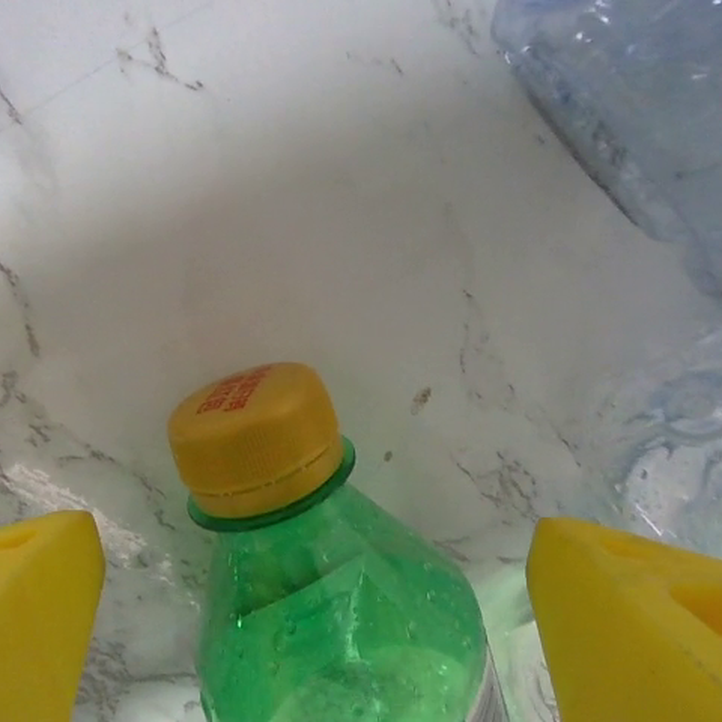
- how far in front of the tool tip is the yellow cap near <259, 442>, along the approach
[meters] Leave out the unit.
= 0.008
